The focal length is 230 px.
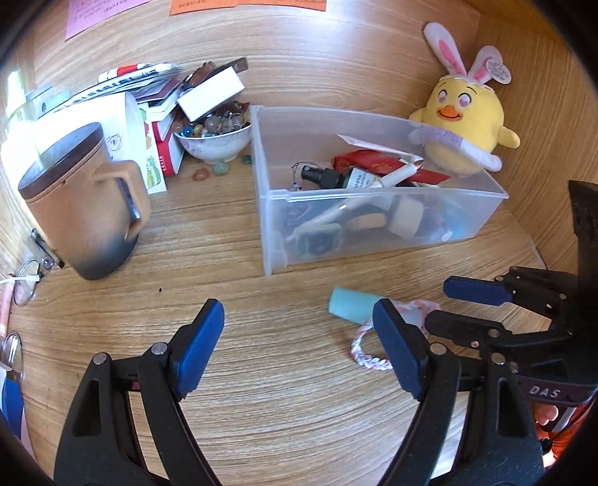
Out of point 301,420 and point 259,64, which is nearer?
point 301,420

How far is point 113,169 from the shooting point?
0.363 feet

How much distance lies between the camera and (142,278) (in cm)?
16.1

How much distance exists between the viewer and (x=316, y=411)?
0.113 metres

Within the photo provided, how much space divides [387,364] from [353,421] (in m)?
0.045

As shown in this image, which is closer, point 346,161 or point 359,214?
point 359,214

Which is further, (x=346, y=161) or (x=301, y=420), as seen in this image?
(x=346, y=161)

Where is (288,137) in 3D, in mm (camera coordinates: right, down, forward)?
(-12, -122, 250)

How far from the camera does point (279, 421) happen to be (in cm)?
10.8

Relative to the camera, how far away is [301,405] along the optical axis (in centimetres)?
11.6

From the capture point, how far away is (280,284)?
0.564ft

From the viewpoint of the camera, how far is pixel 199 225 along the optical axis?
0.668ft

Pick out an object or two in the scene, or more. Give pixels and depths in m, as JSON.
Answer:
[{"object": "wooden tabletop", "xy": [262, 393], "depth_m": 0.119}]

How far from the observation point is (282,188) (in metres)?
0.244

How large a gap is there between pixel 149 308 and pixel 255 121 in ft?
0.594

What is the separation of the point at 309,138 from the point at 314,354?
0.230 meters

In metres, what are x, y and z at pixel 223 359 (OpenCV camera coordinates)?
(-0.049, 0.077, 0.130)

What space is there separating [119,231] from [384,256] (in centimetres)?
23.2
